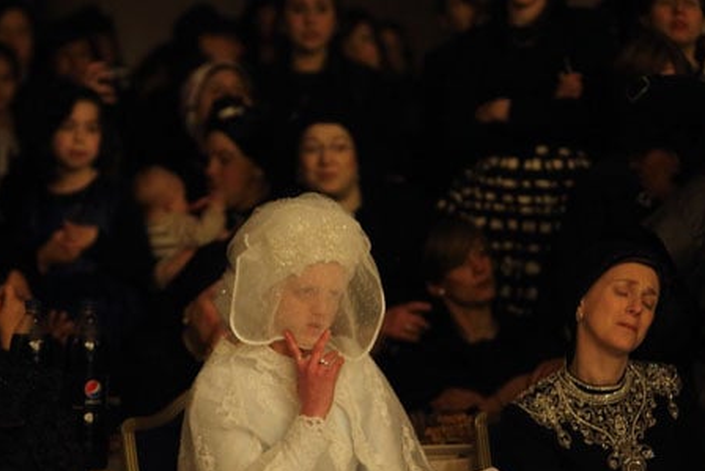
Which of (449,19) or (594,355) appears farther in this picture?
(449,19)

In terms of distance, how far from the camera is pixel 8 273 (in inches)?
503

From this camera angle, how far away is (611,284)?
36.3 feet

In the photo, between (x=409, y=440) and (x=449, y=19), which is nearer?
(x=409, y=440)

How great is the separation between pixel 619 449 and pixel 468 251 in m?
2.21

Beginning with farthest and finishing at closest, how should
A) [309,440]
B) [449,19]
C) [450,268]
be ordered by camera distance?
1. [449,19]
2. [450,268]
3. [309,440]

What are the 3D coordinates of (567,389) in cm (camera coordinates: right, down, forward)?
(57, 41, 1100)

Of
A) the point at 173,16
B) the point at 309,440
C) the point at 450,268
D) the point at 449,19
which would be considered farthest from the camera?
the point at 173,16

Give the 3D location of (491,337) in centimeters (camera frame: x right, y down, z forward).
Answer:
(44, 32, 1303)

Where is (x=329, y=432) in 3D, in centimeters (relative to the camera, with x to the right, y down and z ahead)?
(-6, 49, 1041)

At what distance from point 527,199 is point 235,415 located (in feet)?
11.2

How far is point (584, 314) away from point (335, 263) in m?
0.99

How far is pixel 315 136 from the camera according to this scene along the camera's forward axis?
1334 centimetres

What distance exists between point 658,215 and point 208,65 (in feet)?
10.7

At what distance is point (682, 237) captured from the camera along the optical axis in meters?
11.9

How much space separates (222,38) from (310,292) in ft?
20.2

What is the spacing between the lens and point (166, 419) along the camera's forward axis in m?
10.9

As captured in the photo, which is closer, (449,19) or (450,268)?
(450,268)

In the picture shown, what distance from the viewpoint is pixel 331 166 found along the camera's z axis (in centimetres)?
1322

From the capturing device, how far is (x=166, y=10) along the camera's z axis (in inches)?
833

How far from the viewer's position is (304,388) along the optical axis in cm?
1014

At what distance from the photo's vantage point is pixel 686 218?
1191cm

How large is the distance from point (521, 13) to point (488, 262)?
1033 mm
